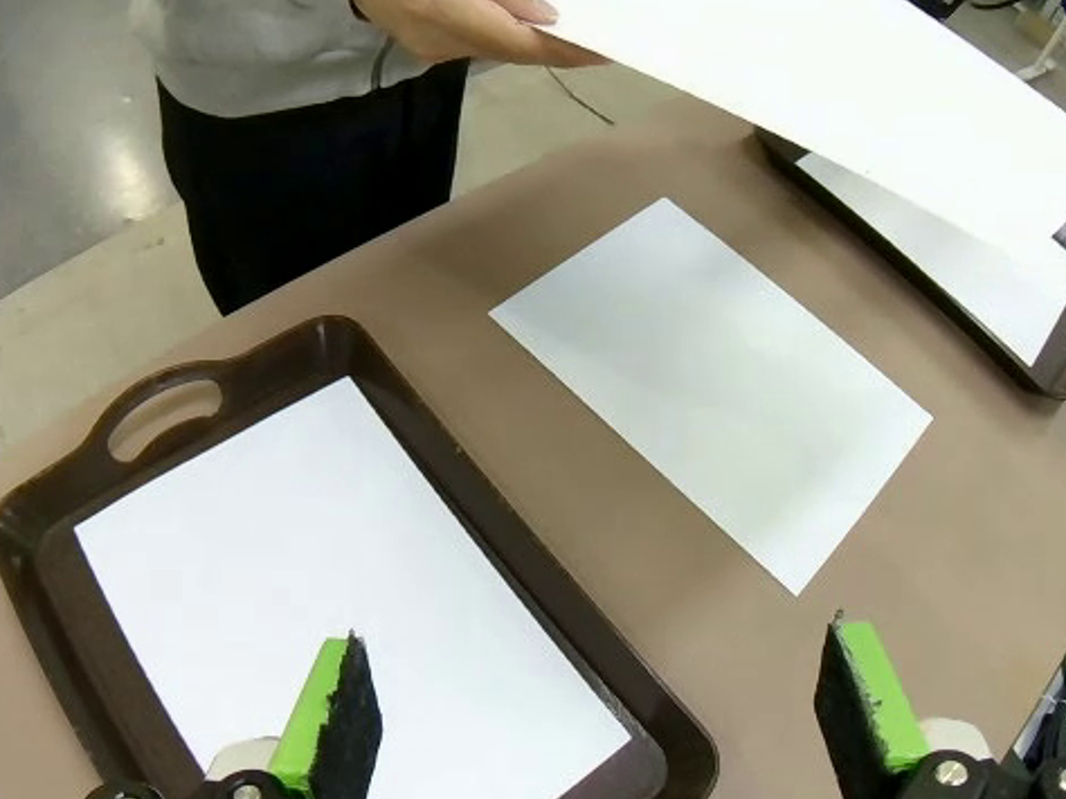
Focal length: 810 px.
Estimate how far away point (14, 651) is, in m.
0.397
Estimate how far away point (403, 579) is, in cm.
46.8
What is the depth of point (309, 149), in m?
0.712
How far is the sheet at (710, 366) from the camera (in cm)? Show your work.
True size ≈ 29.5 cm
Edge pixels: (583, 250), (865, 508)
Size in the image = √((865 - 583)² + (508 - 250)²) = 382 px
Distance = focal length × true size / size in the image = 810 × 29.5 / 382 = 62.6 cm
